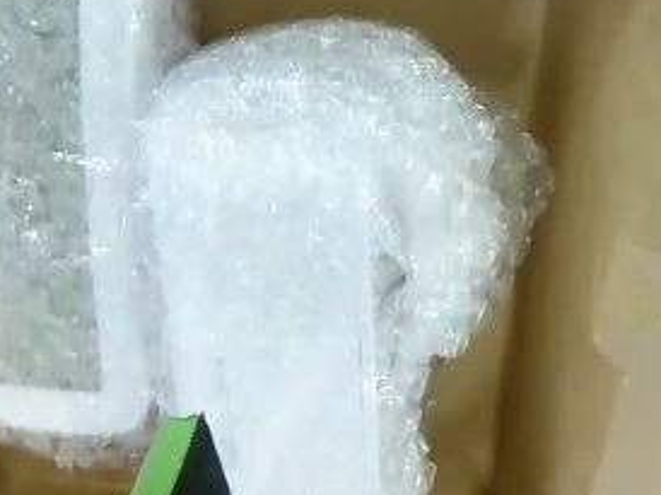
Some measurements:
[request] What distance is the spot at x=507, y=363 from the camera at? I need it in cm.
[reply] The spot at x=507, y=363 sits about 28.2 centimeters away.
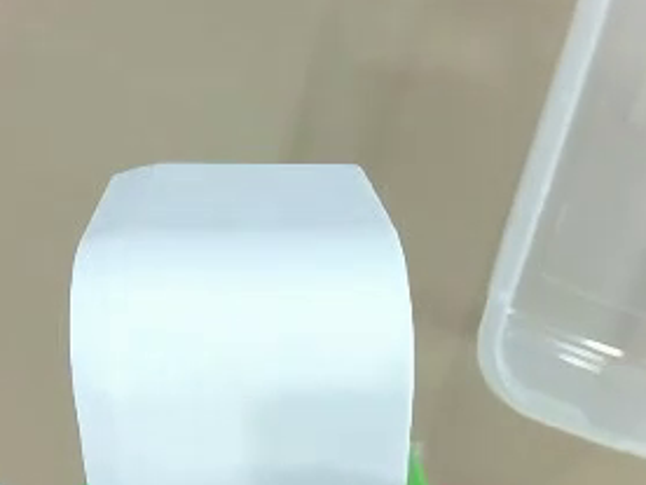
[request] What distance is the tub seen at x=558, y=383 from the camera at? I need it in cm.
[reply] The tub seen at x=558, y=383 sits about 42.6 centimeters away.
